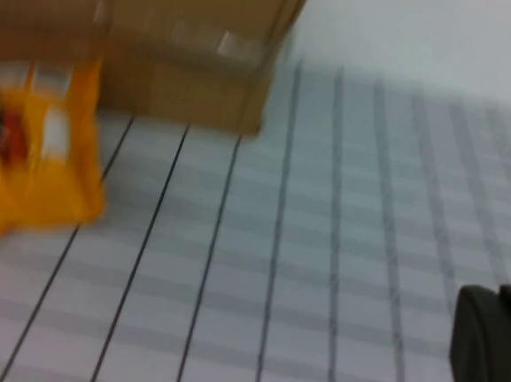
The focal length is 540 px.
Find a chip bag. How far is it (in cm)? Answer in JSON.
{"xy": [44, 161], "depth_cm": 31.1}
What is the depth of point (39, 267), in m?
0.354
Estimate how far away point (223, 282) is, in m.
0.379
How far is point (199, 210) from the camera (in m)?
0.419
